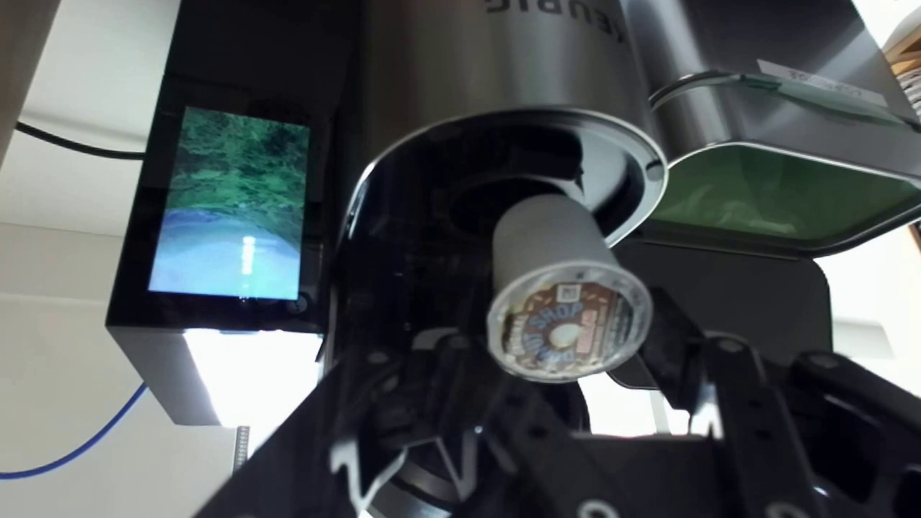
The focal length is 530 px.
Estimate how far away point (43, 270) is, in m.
0.730
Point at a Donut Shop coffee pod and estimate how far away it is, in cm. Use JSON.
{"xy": [570, 311], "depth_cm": 15.3}
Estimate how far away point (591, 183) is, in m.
0.210
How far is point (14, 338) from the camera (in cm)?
69.9
